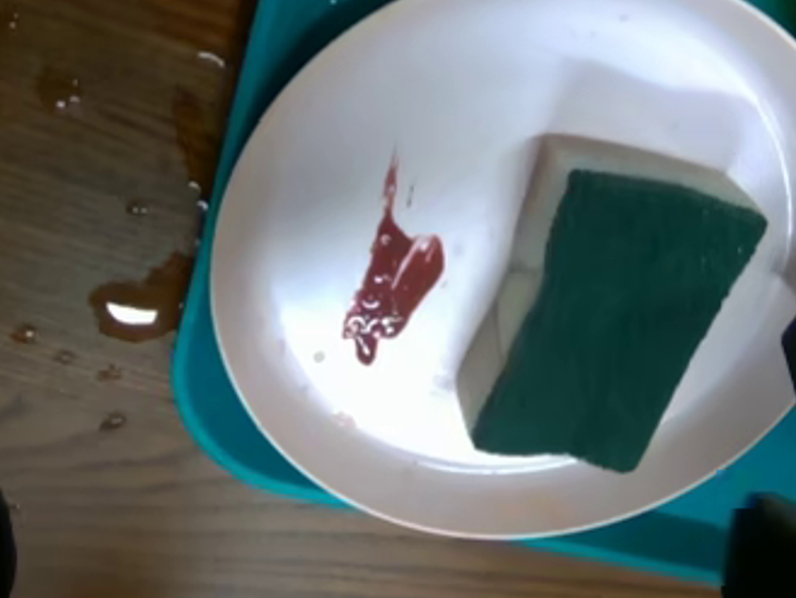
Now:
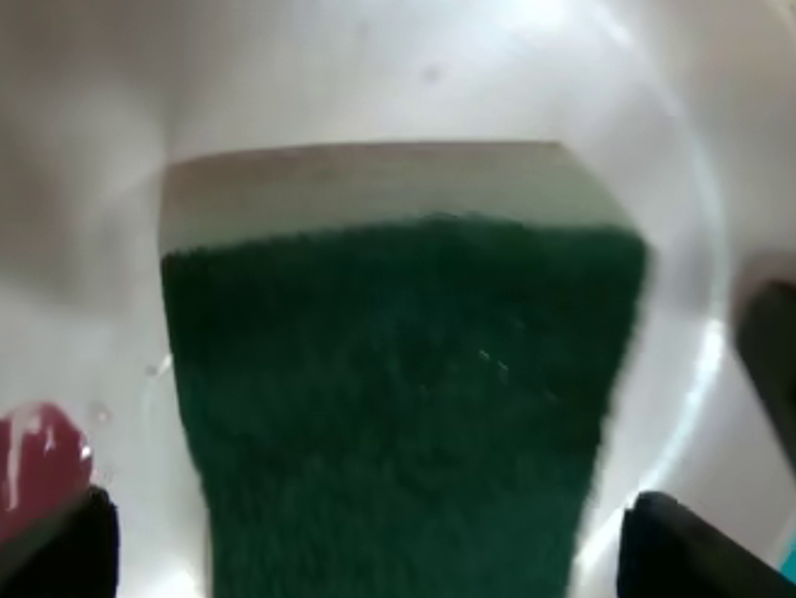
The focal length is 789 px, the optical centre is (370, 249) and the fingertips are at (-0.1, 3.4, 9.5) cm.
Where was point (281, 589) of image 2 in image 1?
[554, 337]
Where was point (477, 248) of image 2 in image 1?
[695, 204]
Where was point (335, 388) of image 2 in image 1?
[620, 245]
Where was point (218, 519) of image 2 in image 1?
[543, 297]
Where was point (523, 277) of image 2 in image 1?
[710, 222]
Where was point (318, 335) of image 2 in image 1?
[623, 219]
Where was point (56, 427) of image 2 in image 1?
[434, 251]
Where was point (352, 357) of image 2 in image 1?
[632, 232]
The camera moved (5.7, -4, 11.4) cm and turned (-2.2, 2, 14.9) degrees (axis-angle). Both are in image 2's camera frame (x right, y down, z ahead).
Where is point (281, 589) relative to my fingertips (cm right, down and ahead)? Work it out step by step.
In image 1: (554, 337)
Lens distortion: small
With the camera's turn undone = (554, 337) rotated by (2.2, -2, -14.9) degrees = (537, 260)
Disparity in y = 260 - 589 = -329 px
Pixels from centre = 260 - 249 = 11 px
Depth = (focal length * move down - pixels from centre * move ahead) / disparity = (789 * (-4) - 11 * 11.4) / (-329) = (-3156 - 125.4) / (-329) = -3281.4 / (-329) = 10.0 cm
Right of the camera = (x - centre x) * depth / focal length = (281 - 370) * 10.0 / 789 = -1.1 cm
Down from the camera = (y - centre y) * depth / focal length = (589 - 249) * 10.0 / 789 = 4.3 cm
From the fingertips = (right, down, depth) - fingertips = (-1.1, 4.3, 10.0) - (-0.1, 3.4, 9.5) = (-1.0, 0.9, 0.5) cm
Is that point where the fingertips would close? maybe
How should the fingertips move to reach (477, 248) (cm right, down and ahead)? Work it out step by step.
In image 1: (695, 204)
Lens distortion: small
With the camera's turn undone = (695, 204) rotated by (2.2, -2, -14.9) degrees = (639, 97)
Disparity in x = 639 - 477 = 162 px
Pixels from centre = 639 - 370 = 269 px
Depth = (focal length * move right - pixels from centre * move ahead) / disparity = (789 * 5.7 - 269 * 11.4) / 162 = (4497.3 - 3066.6) / 162 = 1430.7 / 162 = 8.8 cm
Right of the camera = (x - centre x) * depth / focal length = (477 - 370) * 8.8 / 789 = 1.2 cm
Down from the camera = (y - centre y) * depth / focal length = (248 - 249) * 8.8 / 789 = 0.0 cm
From the fingertips = (right, down, depth) - fingertips = (1.2, 0.0, 8.8) - (-0.1, 3.4, 9.5) = (1.3, -3.4, -0.7) cm
Is that point where the fingertips would close? no
